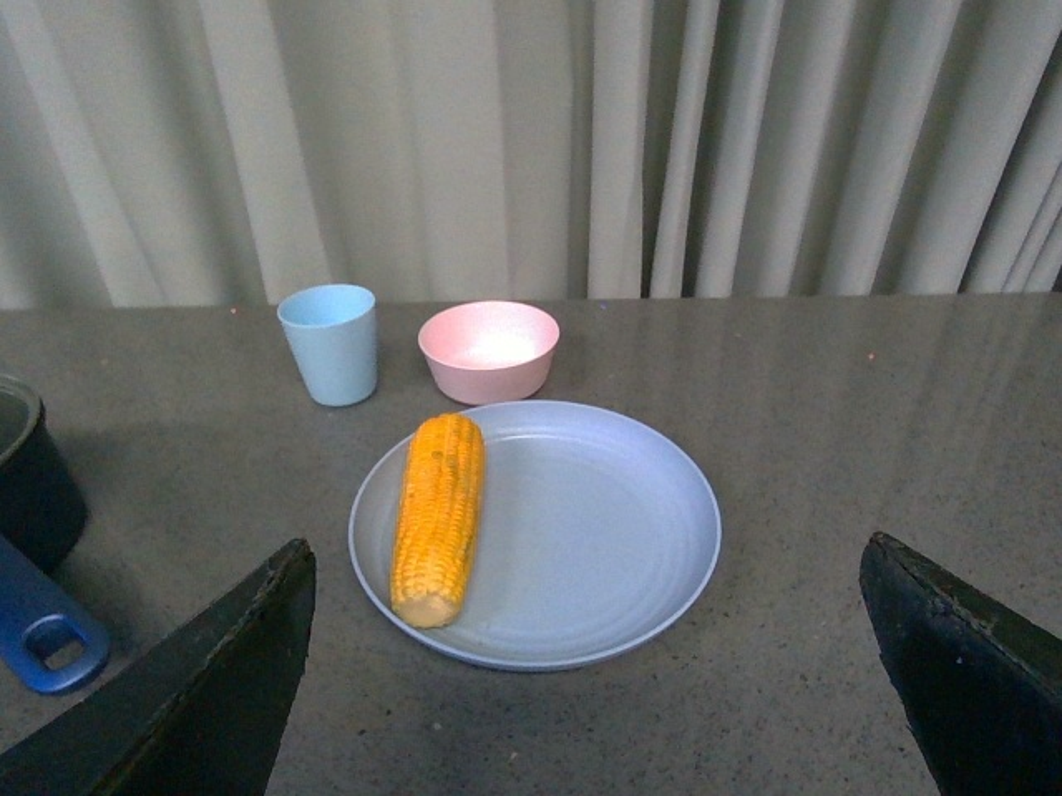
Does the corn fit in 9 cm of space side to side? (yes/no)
yes
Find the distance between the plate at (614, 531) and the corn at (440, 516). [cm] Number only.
11.6
